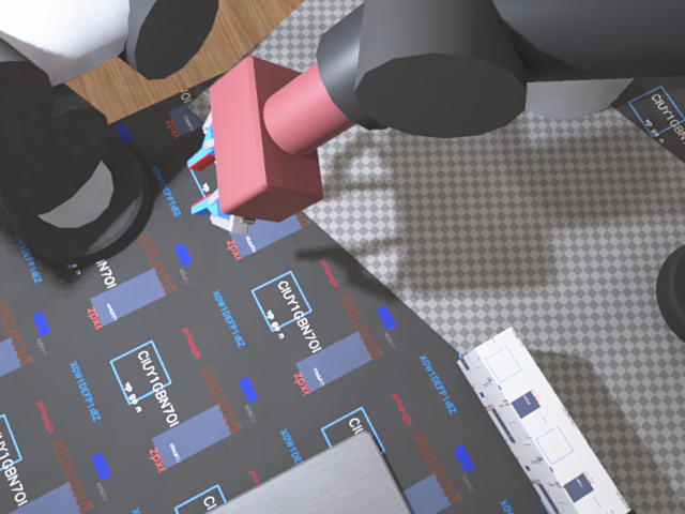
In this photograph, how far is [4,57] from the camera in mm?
441

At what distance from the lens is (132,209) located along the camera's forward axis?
702 millimetres

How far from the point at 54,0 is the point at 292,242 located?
31.8 centimetres

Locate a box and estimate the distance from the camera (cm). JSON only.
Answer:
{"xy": [539, 428], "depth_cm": 59.4}

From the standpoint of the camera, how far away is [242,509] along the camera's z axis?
0.649 metres

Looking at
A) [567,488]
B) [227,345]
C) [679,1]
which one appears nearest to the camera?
[679,1]

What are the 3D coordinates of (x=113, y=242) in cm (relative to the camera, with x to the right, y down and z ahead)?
(-22.6, -1.4, 69.8)

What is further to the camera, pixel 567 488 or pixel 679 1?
pixel 567 488

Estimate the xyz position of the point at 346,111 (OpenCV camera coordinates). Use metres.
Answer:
(0.002, -0.086, 0.417)

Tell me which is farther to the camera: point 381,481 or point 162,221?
point 162,221

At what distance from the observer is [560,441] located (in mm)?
591

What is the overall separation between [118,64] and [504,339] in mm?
1468

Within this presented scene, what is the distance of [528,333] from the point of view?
2.326 feet

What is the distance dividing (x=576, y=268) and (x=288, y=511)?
1.229 feet

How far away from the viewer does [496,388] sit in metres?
0.615

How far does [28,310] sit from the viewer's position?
70.8 cm

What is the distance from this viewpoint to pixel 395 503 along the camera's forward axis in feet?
2.142

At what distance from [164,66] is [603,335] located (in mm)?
498
